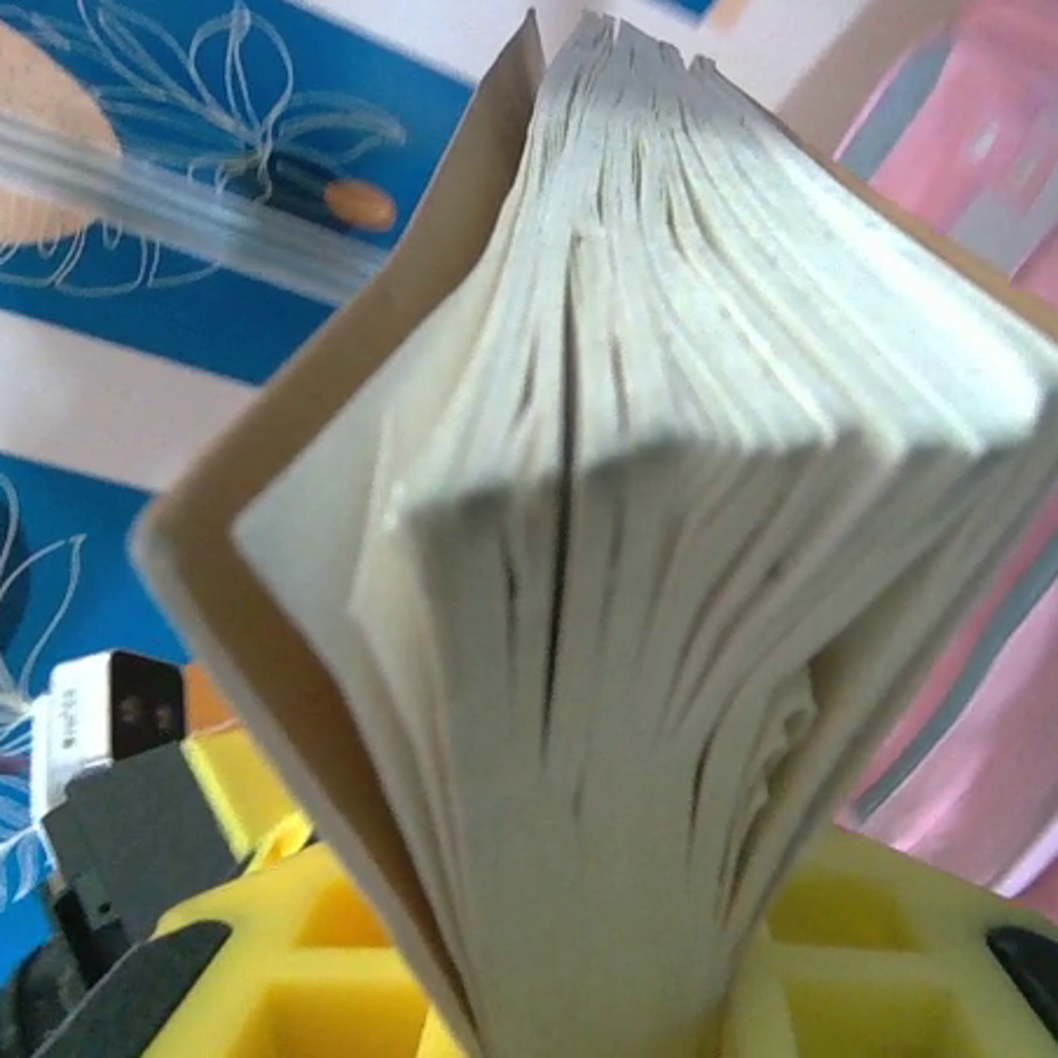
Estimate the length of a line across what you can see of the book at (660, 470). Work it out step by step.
Real size ~ 6.0 cm
Opposite edges: (361, 881), (862, 195)
Apparent size = sqrt((862 - 361)**2 + (881 - 195)**2) = 849 px
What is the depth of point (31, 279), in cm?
71.7
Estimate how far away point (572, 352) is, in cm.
6.0
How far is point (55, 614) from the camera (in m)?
0.68
